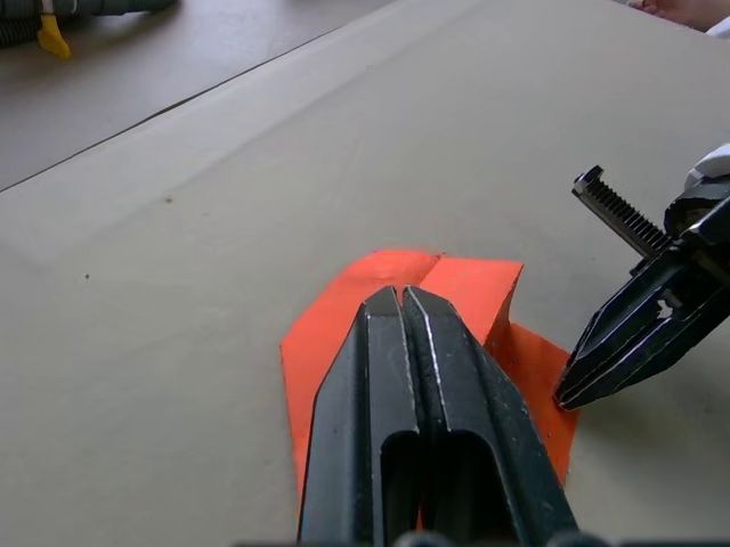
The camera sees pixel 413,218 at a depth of 9.8in.
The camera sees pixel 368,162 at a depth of 10.8in.
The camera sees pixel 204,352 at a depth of 7.1in.
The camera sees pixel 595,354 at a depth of 6.9in.
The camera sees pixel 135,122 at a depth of 10.7in.
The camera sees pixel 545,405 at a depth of 7.2in.
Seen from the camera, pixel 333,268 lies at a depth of 8.6in.
